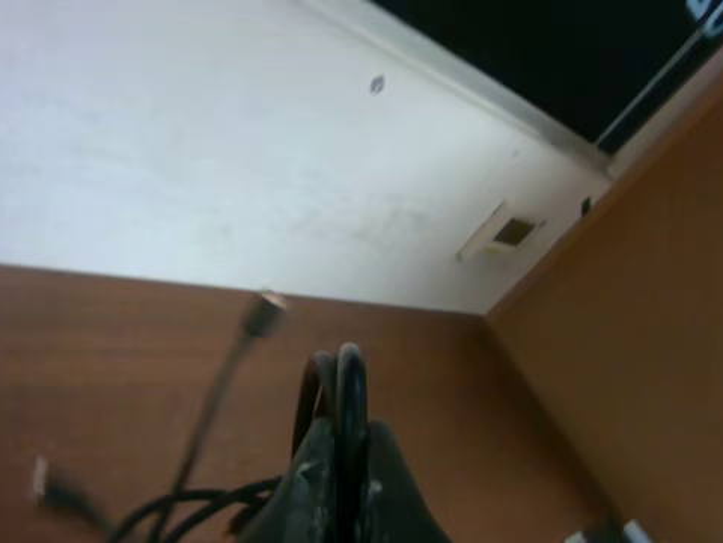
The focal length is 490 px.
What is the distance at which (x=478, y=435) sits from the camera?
75.1cm

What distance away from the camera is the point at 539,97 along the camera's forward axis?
695mm

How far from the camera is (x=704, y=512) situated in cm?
73.2

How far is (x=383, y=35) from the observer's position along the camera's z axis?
0.503m

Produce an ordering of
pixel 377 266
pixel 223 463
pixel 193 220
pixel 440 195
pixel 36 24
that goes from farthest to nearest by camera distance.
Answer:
pixel 377 266 → pixel 440 195 → pixel 193 220 → pixel 223 463 → pixel 36 24

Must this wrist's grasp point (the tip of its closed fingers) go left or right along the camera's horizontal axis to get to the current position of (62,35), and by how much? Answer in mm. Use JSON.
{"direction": "left", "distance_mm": 235}

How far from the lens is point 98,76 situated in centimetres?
41.4

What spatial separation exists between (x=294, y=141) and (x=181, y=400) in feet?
0.995

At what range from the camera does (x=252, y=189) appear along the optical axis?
0.568m

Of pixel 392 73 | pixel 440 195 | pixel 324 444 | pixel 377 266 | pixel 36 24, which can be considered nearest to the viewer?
pixel 324 444

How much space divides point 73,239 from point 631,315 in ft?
2.758

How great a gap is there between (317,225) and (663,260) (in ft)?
1.909

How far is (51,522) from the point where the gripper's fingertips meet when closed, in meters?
0.397

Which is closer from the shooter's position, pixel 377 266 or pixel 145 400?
pixel 145 400

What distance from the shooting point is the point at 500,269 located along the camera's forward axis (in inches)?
37.33

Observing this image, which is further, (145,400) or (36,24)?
(145,400)

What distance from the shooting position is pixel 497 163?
0.713 m

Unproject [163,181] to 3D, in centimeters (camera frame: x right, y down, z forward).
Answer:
(-20.8, -9.4, 51.3)

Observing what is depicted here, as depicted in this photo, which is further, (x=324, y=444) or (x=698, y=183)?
(x=698, y=183)

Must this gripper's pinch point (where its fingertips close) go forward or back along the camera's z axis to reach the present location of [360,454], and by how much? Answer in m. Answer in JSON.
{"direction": "back", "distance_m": 0.018}

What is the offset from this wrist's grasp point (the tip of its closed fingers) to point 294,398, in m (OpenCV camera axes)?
(-0.081, 0.122, 0.501)

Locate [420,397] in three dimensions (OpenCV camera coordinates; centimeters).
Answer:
(9.0, 19.0, 73.9)

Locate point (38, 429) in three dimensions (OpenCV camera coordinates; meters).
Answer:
(-0.276, 0.135, 0.412)

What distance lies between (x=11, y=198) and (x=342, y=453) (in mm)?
514

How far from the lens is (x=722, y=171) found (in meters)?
0.755

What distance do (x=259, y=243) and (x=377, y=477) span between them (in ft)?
1.925

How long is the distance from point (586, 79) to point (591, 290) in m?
0.376
